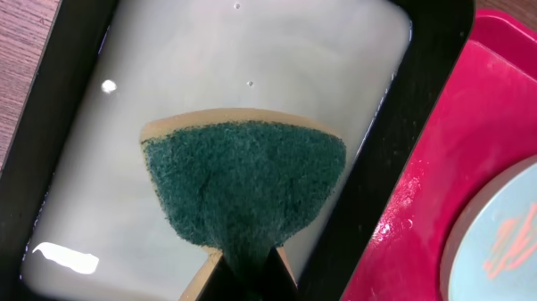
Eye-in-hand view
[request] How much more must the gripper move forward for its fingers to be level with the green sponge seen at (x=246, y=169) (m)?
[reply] Roughly 0.009 m.
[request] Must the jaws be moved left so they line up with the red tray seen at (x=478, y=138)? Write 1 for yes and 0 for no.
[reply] 0
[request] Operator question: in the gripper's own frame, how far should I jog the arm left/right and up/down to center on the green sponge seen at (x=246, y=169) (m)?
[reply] The gripper should go 0.001 m left and 0.030 m up.
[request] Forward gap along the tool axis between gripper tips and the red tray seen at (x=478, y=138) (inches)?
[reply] 5.1 in in the pointing direction.
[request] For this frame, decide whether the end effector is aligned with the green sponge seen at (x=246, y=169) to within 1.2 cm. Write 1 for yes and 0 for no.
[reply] 0
